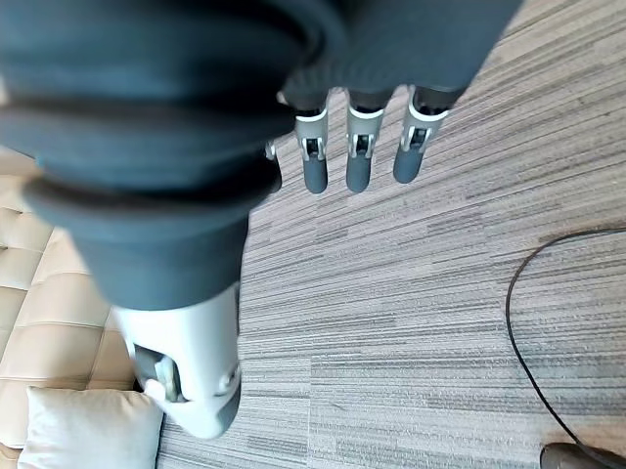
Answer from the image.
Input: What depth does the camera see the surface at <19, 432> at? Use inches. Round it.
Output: The depth is 36 inches.
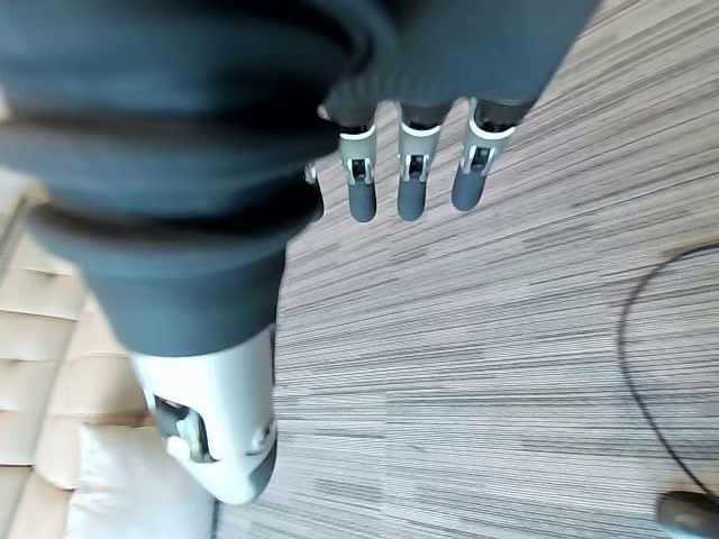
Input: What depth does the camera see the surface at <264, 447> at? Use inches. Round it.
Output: The depth is 4 inches.
